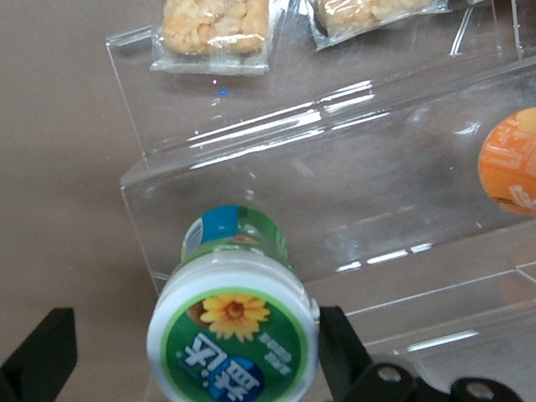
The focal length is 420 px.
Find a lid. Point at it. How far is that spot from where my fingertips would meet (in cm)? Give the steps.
Where the fingertips would meet: pixel (201, 311), depth ≈ 15.5 cm
Lid: pixel (233, 351), depth ≈ 12.9 cm
Forward = object depth - fingertip depth = 12.9 - 15.5 = -2.6 cm
Right of the fingertips ≈ 1.2 cm
Down from the fingertips ≈ 0.4 cm
Straight-line distance = sqrt(forward^2 + right^2 + down^2) = sqrt((-2.6)^2 + 1.2^2 + 0.4^2) = 2.9 cm
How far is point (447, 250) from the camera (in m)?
0.300
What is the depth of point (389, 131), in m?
0.269
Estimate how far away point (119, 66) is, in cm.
28.4
